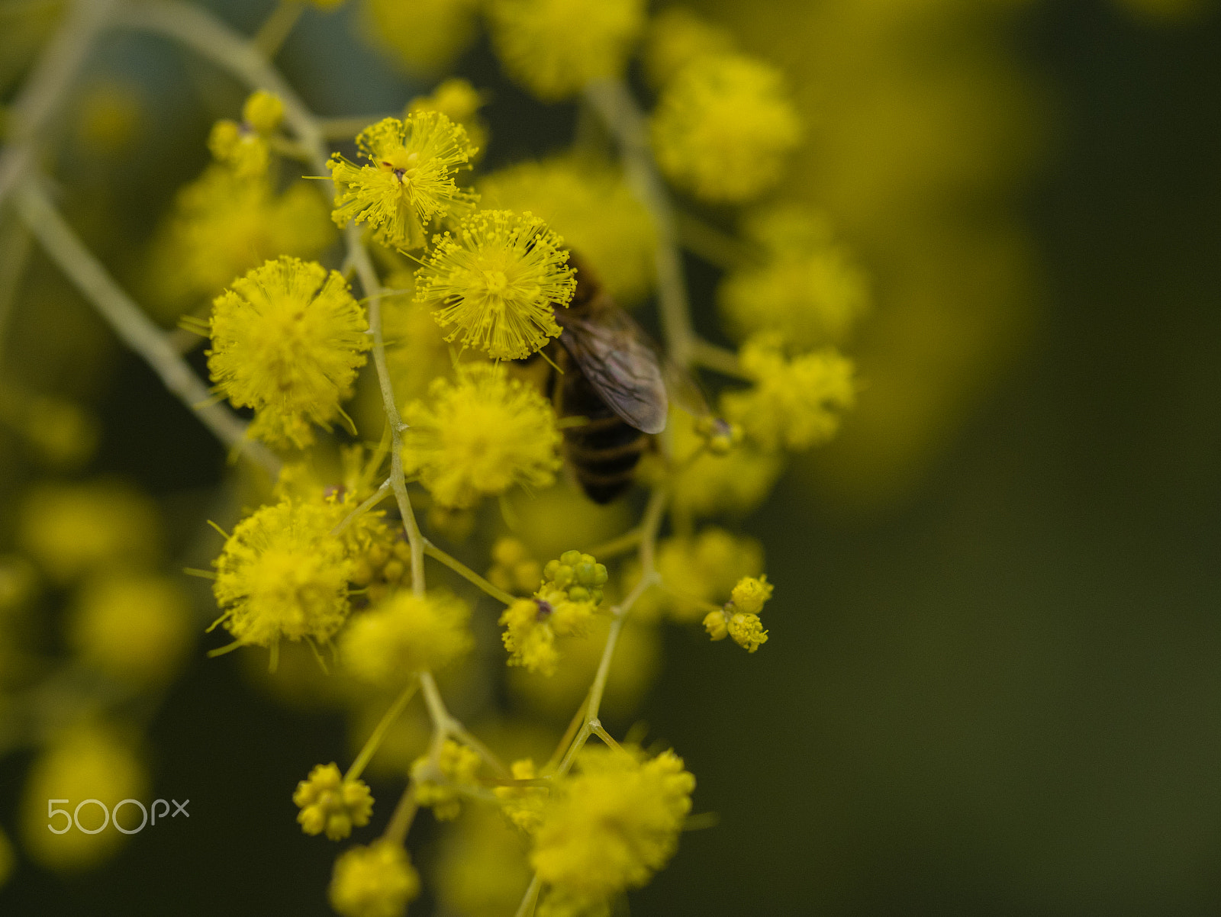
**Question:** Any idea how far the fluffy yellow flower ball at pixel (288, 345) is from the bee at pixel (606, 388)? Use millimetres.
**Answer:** Straight line: 17 millimetres.

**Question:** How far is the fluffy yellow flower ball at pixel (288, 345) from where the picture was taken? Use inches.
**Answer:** Approximately 2.5 inches.

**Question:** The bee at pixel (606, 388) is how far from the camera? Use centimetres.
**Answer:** Estimated at 7.3 centimetres.

